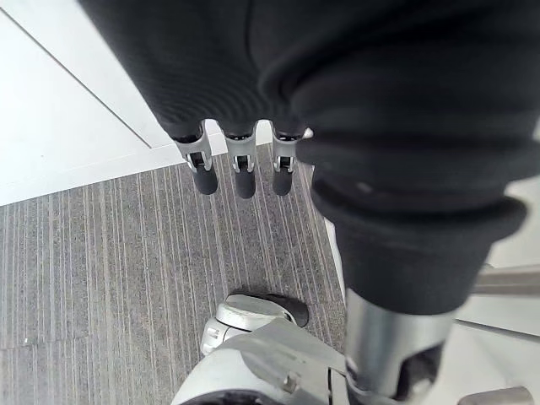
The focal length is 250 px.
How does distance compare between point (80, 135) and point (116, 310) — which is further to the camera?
point (116, 310)

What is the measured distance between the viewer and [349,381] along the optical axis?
0.314 feet

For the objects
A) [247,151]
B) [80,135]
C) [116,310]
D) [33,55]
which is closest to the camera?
[247,151]

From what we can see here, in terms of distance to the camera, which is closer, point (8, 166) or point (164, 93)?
point (164, 93)

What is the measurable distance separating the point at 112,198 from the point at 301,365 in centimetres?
76.9

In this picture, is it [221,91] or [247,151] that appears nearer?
[221,91]

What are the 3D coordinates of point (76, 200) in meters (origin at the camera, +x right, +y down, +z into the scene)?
(-0.584, -0.029, 0.736)

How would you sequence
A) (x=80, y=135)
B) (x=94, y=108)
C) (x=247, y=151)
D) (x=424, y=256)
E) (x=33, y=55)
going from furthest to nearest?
1. (x=80, y=135)
2. (x=94, y=108)
3. (x=33, y=55)
4. (x=247, y=151)
5. (x=424, y=256)

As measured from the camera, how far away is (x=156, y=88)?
0.257ft

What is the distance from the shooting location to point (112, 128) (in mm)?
538

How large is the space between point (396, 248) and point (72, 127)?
65.6 centimetres

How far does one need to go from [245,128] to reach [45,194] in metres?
0.918

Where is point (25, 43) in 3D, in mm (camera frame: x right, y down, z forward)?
(-334, -220, 328)

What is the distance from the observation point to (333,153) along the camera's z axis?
0.067 m

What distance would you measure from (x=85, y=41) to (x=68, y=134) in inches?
10.31

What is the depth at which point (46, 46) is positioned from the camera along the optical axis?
0.340 m

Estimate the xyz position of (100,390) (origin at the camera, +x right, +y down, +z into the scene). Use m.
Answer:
(-0.436, 0.441, 0.622)

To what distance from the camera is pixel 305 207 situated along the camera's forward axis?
667 mm

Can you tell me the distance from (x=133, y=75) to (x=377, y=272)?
90 millimetres

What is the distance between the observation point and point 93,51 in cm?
36.1

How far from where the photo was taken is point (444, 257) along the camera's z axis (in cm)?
6.2

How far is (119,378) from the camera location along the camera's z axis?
0.624m
